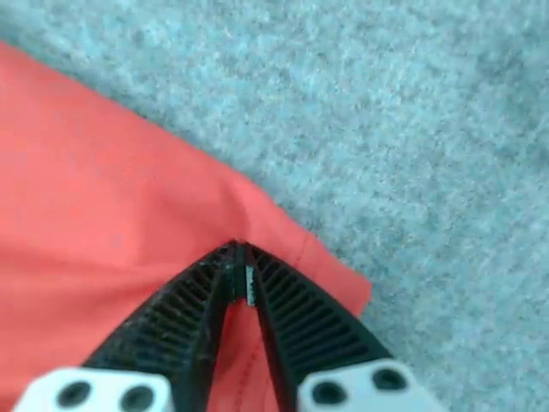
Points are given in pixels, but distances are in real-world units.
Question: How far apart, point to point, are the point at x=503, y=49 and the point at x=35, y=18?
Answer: 0.128 m

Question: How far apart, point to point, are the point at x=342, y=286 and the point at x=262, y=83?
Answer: 0.066 m

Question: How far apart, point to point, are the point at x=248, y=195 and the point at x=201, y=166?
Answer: 0.016 m

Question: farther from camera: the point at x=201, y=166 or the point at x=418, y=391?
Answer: the point at x=201, y=166

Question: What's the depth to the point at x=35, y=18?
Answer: 0.100 m

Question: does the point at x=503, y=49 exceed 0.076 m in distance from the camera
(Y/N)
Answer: Y

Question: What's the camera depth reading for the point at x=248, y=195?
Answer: 0.113 m

